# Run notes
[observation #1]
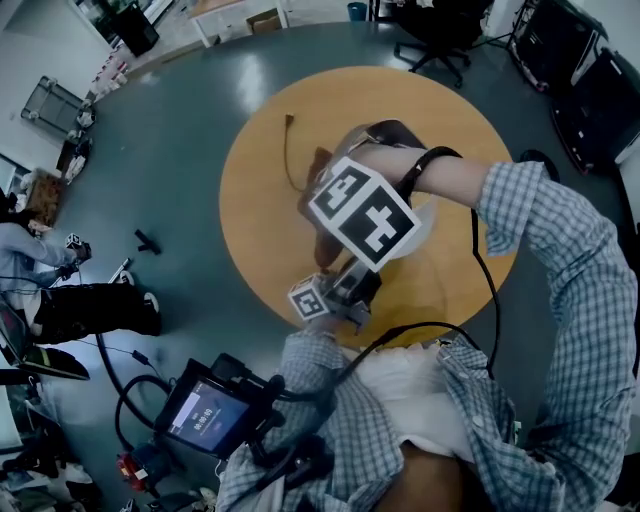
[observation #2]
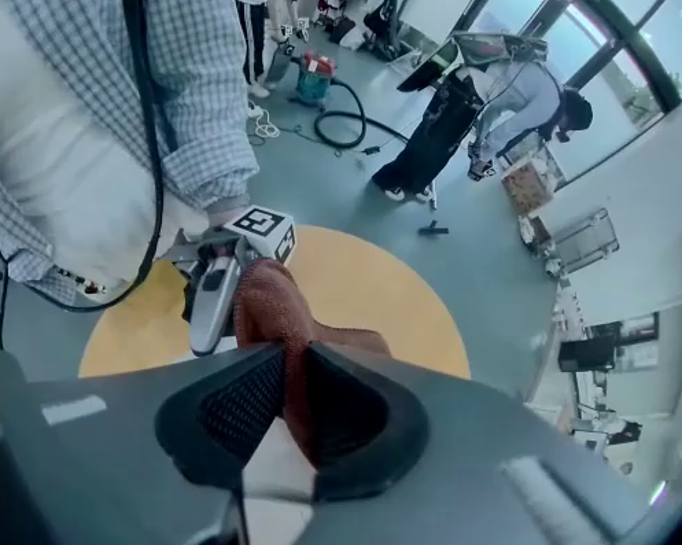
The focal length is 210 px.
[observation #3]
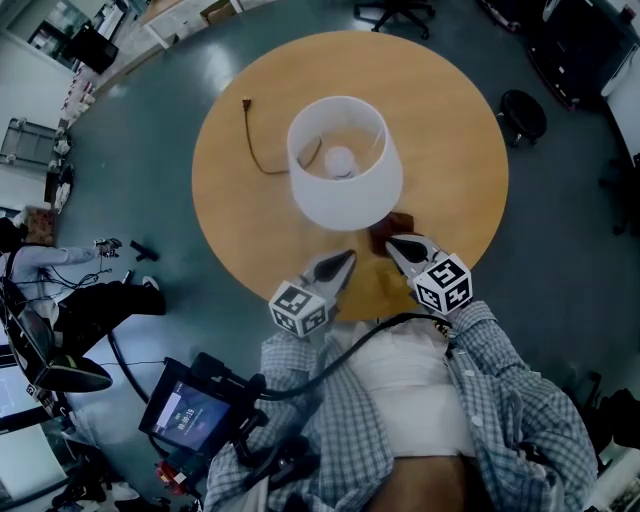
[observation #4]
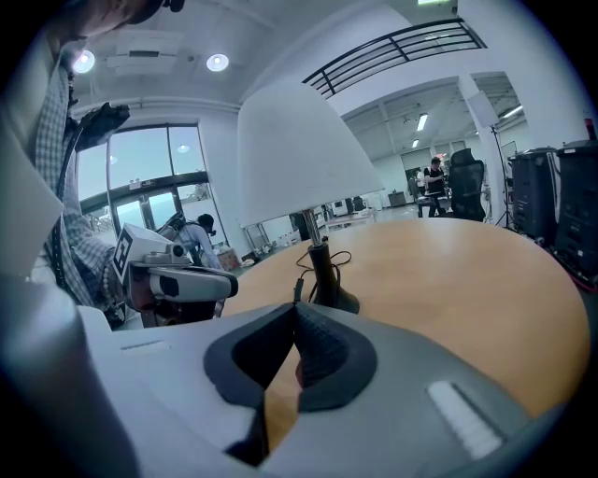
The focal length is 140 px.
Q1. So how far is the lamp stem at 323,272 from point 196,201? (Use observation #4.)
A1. 13.4 ft.

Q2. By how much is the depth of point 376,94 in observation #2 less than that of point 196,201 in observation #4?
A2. 4.3 ft.

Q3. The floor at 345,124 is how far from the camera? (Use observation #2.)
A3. 5.3 ft.

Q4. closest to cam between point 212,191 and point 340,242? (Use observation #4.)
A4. Point 340,242.

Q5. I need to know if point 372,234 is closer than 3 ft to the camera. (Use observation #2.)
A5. No.

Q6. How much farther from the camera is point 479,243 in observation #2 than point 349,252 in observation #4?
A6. 4.5 ft.

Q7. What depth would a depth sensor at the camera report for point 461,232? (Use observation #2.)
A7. 6.0 ft.

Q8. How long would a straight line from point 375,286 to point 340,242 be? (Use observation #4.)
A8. 1.2 ft.

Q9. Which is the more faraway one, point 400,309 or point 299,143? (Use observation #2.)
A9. Point 299,143.

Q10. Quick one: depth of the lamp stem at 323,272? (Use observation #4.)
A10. 0.8 ft.

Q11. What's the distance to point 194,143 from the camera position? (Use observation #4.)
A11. 10.0 ft.

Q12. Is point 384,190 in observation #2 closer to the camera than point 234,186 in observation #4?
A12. Yes.

